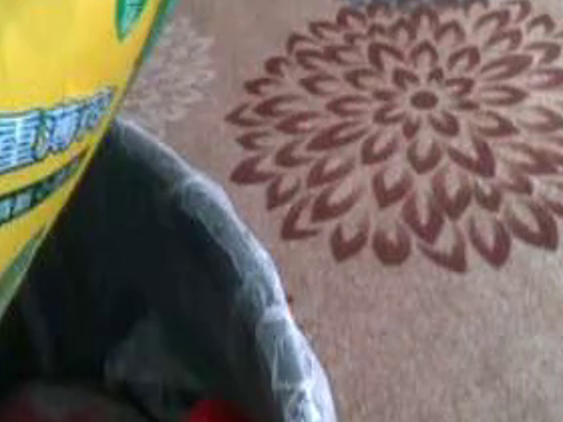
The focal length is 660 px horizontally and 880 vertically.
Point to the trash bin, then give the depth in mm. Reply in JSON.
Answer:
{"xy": [216, 284], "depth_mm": 197}

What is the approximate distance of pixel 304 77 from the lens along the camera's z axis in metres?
1.054

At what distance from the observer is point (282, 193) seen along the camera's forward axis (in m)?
0.868

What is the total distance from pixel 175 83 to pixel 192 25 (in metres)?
0.168

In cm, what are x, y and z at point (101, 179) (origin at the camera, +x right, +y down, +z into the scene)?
(-6.3, -0.8, 22.9)

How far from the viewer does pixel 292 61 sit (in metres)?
1.091

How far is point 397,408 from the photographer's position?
62.6cm

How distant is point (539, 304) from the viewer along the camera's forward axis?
0.687 m

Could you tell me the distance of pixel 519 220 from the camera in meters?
0.774

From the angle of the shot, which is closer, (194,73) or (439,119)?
(439,119)

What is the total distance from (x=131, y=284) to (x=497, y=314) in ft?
1.771

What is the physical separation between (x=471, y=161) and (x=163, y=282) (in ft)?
2.311

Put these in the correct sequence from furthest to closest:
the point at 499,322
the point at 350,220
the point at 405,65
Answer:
the point at 405,65
the point at 350,220
the point at 499,322

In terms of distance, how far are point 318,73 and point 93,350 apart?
84.0 cm

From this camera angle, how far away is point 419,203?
0.816 m

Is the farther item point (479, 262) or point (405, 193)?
point (405, 193)

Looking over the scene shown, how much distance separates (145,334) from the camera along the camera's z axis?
0.233 metres

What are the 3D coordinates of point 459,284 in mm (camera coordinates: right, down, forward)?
(194, 61, 722)
